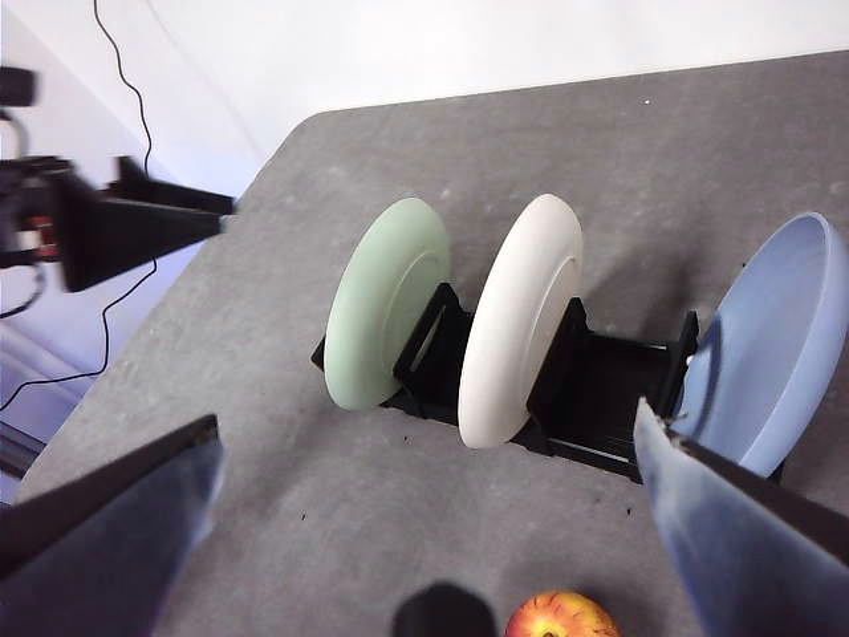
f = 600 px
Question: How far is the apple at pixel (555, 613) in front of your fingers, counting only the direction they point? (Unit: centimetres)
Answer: 16.2 centimeters

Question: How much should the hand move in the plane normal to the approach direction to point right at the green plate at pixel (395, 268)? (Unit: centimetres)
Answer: left 3.0 centimeters; down 6.4 centimeters

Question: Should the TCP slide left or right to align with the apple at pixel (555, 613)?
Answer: right

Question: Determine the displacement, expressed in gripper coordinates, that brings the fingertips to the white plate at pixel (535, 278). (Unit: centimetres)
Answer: right 6.4 centimeters; down 4.1 centimeters; forward 24.4 centimeters

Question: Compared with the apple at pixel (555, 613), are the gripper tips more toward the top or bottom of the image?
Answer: top

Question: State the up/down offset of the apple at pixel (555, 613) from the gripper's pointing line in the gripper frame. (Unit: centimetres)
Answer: down 23.1 centimeters

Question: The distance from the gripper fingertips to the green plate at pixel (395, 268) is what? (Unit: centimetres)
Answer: 34.7 centimeters

